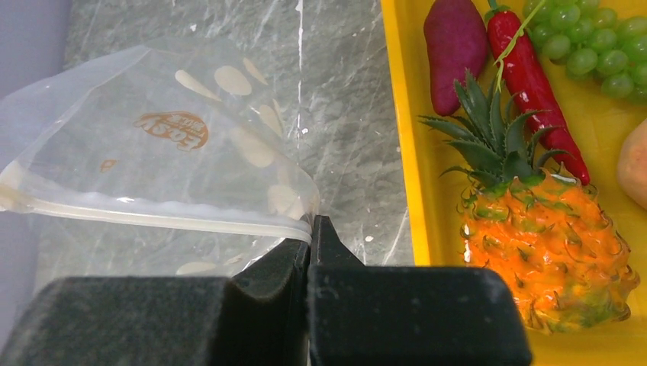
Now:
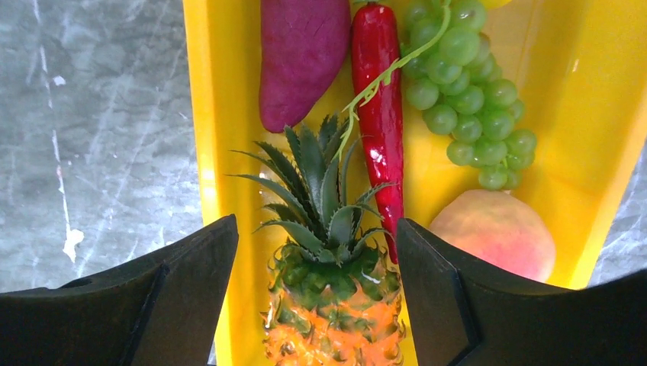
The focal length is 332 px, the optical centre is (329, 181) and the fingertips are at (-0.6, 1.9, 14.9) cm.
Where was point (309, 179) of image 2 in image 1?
[478, 117]
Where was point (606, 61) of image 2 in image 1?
out of view
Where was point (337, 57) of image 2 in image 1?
[481, 44]
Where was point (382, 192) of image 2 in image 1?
[548, 136]
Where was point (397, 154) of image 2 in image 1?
[552, 103]
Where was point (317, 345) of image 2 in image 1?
[519, 227]
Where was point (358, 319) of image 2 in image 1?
[557, 202]
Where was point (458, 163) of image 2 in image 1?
[619, 97]
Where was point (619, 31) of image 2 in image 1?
out of view
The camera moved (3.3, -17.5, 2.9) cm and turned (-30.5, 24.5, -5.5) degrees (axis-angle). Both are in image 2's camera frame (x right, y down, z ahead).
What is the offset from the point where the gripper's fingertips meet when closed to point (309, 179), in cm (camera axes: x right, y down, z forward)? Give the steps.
In image 1: (478, 117)
Lens distortion: small
With the camera's turn undone = (478, 117) rotated by (30.5, -24.5, 5.5) degrees = (358, -80)
Shift in y = -80 - 179 = -259 px
Pixels from centre = -80 - 181 = -261 px
Depth = (focal length × move down - pixels from centre × move ahead) / shift = (332 × (-17.5) - (-261) × 2.9) / (-259) = (-5810 - (-756.9)) / (-259) = -5053.1 / (-259) = 19.5 cm
Right of the camera = (x - centre x) × depth / focal length = (309 - 329) × 19.5 / 332 = -1.2 cm
Down from the camera = (y - centre y) × depth / focal length = (179 - 181) × 19.5 / 332 = -0.1 cm
Offset = (right, down, depth) - fingertips = (-1.2, -0.1, 19.5) - (-0.6, 1.9, 14.9) = (-0.6, -2.0, 4.6) cm
Is that point where the fingertips would close? no
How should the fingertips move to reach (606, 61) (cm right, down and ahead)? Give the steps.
In image 1: out of view, so can't triangulate
Depth ≈ 19.1 cm
Right of the camera ≈ 16.2 cm
Down from the camera ≈ -7.0 cm
Offset = (right, down, depth) - fingertips = (16.2, -7.0, 19.1) - (-0.6, 1.9, 14.9) = (16.8, -8.9, 4.2) cm
Is that point where the fingertips would close? no
